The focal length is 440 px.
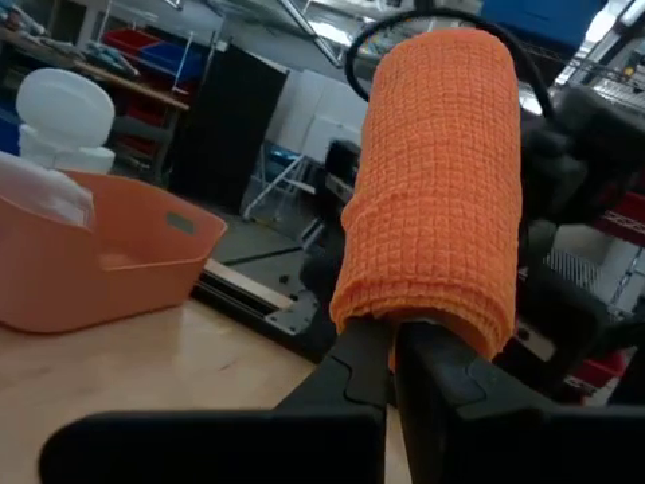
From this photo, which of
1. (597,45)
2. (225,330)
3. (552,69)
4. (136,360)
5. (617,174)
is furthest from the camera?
(597,45)

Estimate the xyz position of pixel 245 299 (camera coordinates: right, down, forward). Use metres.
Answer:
(-0.115, 0.086, 0.661)

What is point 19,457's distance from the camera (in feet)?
0.963

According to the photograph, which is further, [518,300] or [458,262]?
[518,300]

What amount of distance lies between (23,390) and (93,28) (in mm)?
5121

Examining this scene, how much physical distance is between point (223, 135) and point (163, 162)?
0.571 meters

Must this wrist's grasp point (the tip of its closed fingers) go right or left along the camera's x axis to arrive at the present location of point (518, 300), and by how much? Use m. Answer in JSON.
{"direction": "right", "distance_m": 0.077}

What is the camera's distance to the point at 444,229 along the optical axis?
10.2 centimetres

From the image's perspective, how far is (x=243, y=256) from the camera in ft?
11.416

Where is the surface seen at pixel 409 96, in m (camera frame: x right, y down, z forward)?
(0.026, -0.043, 0.127)

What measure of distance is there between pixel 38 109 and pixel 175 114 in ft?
5.630

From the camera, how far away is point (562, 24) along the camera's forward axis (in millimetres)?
1497

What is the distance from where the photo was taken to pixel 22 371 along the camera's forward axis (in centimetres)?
36.9

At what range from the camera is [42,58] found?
288.1 centimetres

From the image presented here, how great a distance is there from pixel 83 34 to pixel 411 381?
542.5 centimetres

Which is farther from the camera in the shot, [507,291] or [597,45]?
[597,45]

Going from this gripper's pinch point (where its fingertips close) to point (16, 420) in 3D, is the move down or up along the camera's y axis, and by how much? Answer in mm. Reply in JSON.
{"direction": "down", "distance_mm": 107}

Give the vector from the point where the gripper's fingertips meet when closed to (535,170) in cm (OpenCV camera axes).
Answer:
(8.8, -5.5, 9.9)

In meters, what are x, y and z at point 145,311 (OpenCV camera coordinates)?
(-0.209, 0.083, 0.529)

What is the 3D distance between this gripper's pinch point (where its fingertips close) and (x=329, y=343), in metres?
0.488

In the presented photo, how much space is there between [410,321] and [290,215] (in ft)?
14.635

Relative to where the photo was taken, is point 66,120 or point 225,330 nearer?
point 225,330

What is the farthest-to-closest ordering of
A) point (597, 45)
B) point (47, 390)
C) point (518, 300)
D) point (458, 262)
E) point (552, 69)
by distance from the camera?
point (597, 45), point (552, 69), point (47, 390), point (518, 300), point (458, 262)

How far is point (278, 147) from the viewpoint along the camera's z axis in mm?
4469

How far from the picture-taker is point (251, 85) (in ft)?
13.094

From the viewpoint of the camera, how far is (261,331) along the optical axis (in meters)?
0.603

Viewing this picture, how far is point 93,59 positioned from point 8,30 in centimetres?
51.9
